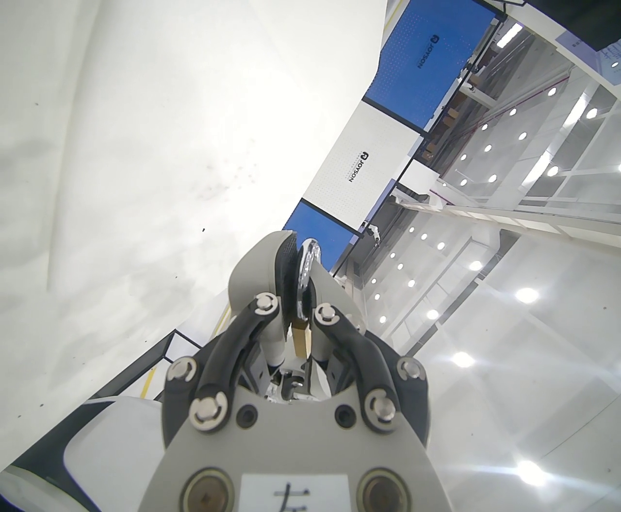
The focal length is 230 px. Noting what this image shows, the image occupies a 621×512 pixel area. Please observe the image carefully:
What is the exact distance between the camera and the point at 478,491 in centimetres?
486.8

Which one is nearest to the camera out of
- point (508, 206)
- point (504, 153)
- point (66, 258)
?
point (66, 258)

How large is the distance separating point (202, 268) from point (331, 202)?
3229 mm

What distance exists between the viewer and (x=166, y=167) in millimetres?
153

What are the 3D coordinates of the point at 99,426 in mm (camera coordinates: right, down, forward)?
(-354, 297, 372)

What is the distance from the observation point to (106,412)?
0.40m

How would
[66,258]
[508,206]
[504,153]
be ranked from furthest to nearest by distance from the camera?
[504,153] → [508,206] → [66,258]

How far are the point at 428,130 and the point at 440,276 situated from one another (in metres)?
6.70

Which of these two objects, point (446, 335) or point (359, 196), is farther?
point (446, 335)

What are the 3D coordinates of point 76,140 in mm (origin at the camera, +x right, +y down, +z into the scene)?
(-101, -52, 96)

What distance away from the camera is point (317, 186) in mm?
3394

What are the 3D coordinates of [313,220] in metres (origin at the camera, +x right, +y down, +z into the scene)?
(0.165, -0.555, 3.511)

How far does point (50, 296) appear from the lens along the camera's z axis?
131 mm

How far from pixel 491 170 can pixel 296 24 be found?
32.283 ft

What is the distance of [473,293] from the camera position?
6.98 m

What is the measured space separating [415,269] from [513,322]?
152.49 inches

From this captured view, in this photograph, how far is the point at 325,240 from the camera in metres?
3.53

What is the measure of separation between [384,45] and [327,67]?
3.55 m

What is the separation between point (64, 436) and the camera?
352 mm

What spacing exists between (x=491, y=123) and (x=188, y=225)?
11328 millimetres

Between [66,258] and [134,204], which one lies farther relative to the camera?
[134,204]

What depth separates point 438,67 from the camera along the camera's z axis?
8.604ft

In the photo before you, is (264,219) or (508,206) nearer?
(264,219)
